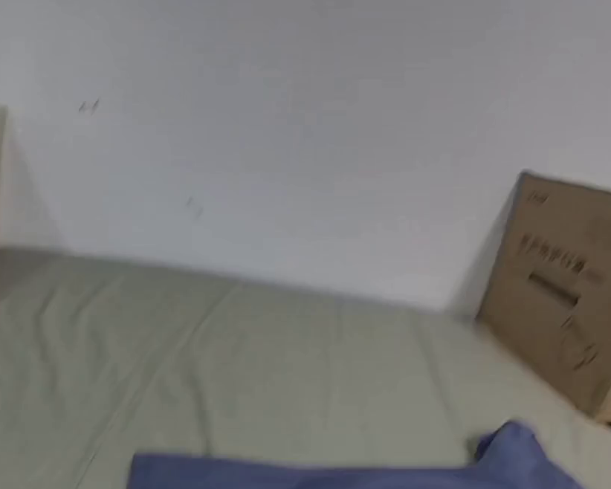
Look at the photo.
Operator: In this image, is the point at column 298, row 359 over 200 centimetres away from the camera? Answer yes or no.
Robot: No.
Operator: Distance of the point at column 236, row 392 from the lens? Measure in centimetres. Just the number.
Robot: 60.4
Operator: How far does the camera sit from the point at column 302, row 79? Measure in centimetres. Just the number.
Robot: 106.5
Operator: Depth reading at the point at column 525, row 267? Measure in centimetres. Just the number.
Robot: 110.1
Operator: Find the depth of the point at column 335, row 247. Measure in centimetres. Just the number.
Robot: 118.5
